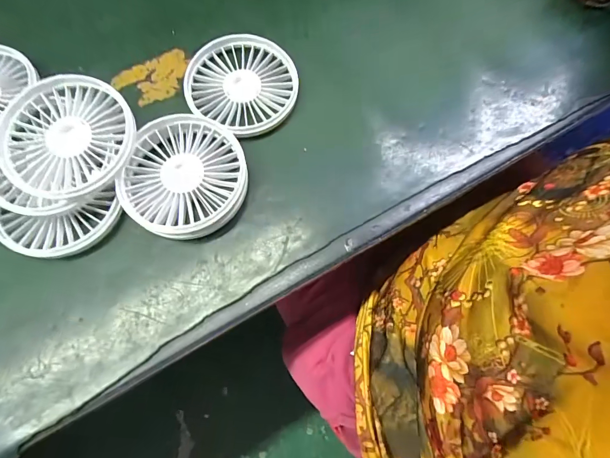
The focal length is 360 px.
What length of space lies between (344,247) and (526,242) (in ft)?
0.373

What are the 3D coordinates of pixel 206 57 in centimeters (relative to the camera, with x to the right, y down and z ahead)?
(-8.0, -13.9, 29.5)

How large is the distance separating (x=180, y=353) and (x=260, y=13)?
294mm

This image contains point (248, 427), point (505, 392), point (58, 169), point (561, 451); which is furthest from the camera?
point (248, 427)

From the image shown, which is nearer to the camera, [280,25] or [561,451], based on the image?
[561,451]

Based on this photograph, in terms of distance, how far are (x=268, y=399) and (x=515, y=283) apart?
0.835 meters

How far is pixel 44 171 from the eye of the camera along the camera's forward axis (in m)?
0.247

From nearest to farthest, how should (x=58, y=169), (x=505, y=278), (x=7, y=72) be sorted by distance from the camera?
1. (x=505, y=278)
2. (x=58, y=169)
3. (x=7, y=72)

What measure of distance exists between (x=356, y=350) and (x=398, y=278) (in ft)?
0.299

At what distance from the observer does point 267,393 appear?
894mm

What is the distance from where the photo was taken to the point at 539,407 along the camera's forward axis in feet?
0.504

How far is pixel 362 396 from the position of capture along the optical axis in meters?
0.345

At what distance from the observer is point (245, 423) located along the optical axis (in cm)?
87.9

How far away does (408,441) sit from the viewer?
0.847ft

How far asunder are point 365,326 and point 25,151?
0.315m

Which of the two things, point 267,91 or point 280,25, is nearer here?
point 267,91

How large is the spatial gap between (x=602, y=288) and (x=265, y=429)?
2.879 ft

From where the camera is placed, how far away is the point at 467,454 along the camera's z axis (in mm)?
172

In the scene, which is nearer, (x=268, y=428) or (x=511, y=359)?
(x=511, y=359)

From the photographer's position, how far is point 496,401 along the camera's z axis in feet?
0.552

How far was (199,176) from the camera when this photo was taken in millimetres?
257

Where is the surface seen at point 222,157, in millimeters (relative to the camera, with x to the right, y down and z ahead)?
(-60, -52, 263)

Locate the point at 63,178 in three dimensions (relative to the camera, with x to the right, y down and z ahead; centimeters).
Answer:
(-16.4, -3.4, 24.7)
